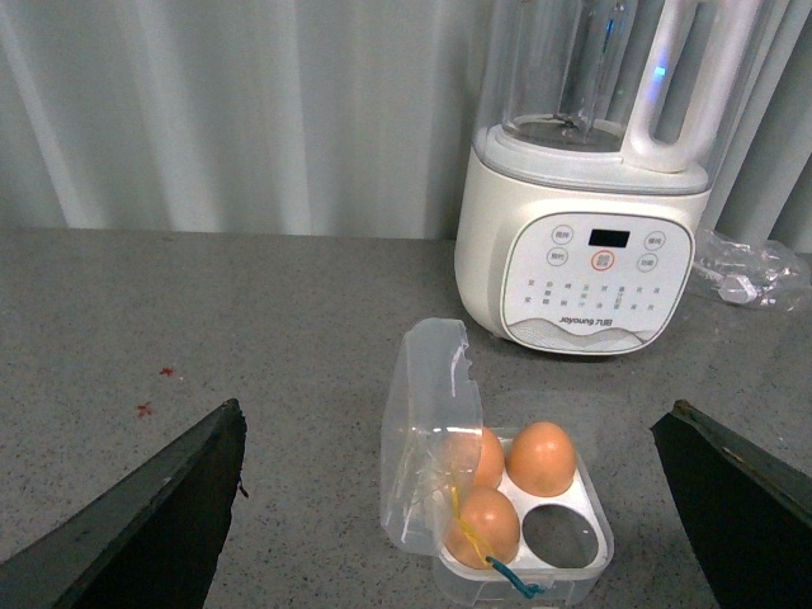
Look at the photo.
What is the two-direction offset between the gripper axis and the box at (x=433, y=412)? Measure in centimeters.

right by 0.3, then down by 7.5

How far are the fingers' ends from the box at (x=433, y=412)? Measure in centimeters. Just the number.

11.5

